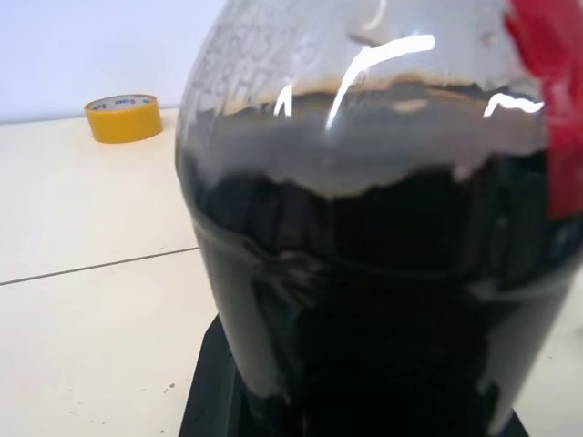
Depth to the point at <5, 372>, please. Reply in plain English.
Answer: Close to 156 millimetres.
Which object lies further away from the lens, the point at <149, 147> or the point at <110, 293>? Reply in plain English.
Answer: The point at <149, 147>, by depth.
Which is at less depth: the point at <172, 162> or the point at <162, 325>? Reply in plain English.
Answer: I'd say the point at <162, 325>.
How much distance separates the camera from the point at <14, 287>? Reply in plain English.
Answer: 205 millimetres or so.
